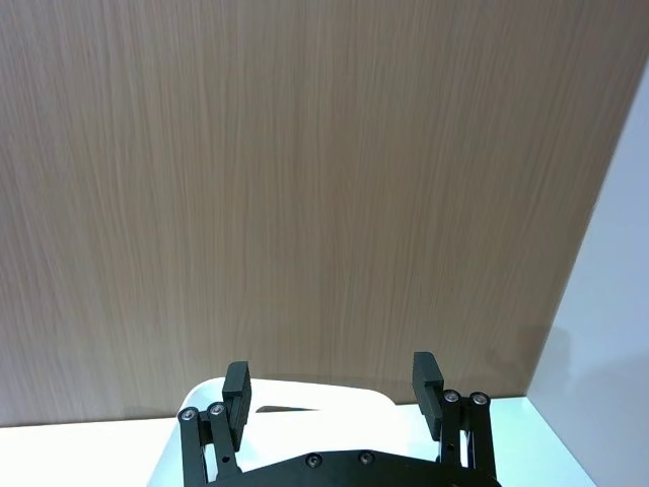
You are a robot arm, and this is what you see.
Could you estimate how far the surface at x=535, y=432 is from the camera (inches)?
19.5 in
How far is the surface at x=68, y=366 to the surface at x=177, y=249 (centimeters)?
19.2 cm
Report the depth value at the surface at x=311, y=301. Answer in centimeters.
43.7 cm
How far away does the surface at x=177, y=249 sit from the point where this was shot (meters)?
0.391 m
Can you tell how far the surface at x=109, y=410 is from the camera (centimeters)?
46.5 cm
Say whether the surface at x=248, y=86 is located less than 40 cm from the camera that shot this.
Yes
